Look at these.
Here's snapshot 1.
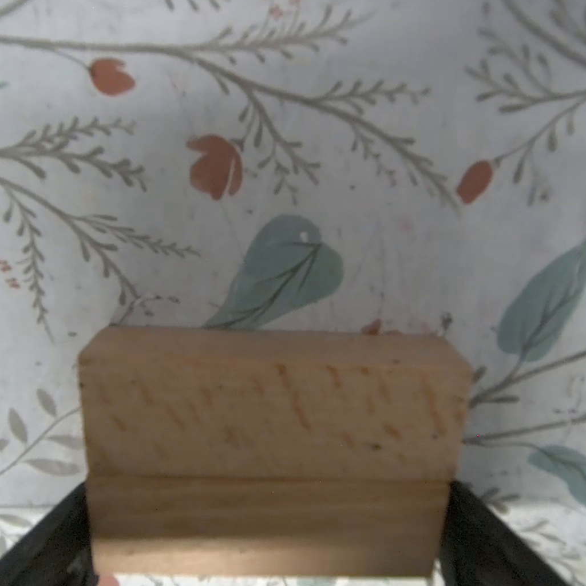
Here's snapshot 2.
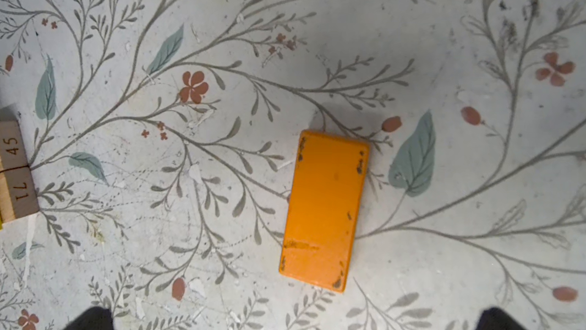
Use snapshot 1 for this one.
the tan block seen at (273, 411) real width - 2 inches
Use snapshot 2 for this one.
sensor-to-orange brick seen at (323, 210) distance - 6 inches
